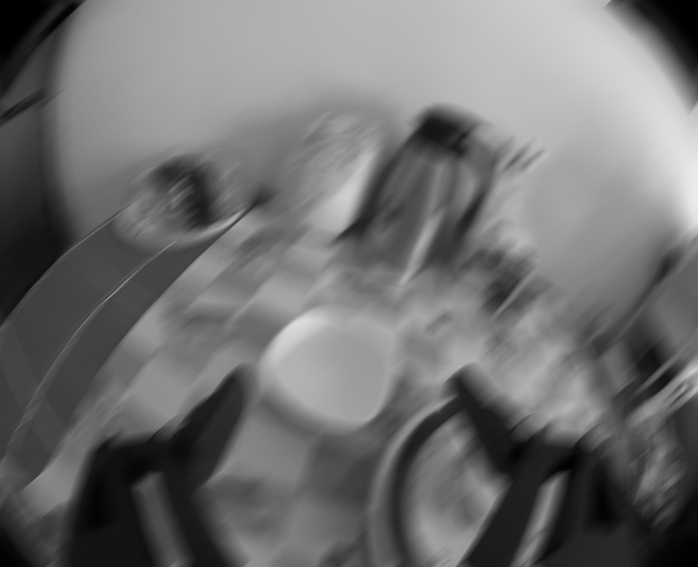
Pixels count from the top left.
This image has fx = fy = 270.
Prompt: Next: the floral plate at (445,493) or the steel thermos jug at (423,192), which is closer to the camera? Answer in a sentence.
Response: Between the floral plate at (445,493) and the steel thermos jug at (423,192), the one closer to the camera is the floral plate.

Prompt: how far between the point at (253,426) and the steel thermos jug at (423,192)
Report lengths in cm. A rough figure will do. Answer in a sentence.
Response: Going straight from the point at (253,426) to the steel thermos jug at (423,192) covers 37 cm.

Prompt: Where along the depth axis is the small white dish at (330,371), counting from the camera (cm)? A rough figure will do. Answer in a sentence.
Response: Along the camera's viewing axis, the small white dish at (330,371) is 28 cm out.

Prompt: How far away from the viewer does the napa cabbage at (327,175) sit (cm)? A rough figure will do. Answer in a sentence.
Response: Looking through the camera, the napa cabbage at (327,175) is about 35 cm away.

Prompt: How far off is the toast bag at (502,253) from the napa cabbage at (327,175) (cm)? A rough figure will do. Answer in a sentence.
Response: The 3D distance between the napa cabbage at (327,175) and the toast bag at (502,253) comes to 30 cm.

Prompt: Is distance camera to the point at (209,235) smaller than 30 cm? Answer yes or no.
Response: no

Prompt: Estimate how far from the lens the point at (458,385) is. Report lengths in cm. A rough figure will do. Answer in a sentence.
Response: Along the camera's viewing axis, the point at (458,385) is 10 cm out.

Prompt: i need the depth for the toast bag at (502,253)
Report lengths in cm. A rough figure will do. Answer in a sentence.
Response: The z-distance from the camera to the toast bag at (502,253) is 38 cm.

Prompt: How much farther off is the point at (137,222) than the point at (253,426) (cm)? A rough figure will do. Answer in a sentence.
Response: Depth-wise, the point at (137,222) exceeds the point at (253,426) by 14 cm.

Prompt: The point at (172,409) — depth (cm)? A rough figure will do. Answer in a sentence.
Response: The point at (172,409) sits 21 cm from the camera.

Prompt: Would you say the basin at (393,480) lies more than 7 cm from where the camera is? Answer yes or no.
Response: yes

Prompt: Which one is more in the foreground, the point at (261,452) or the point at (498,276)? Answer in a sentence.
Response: Comparing the point at (261,452) and the point at (498,276), the smaller distance from the camera belongs to the point at (261,452).

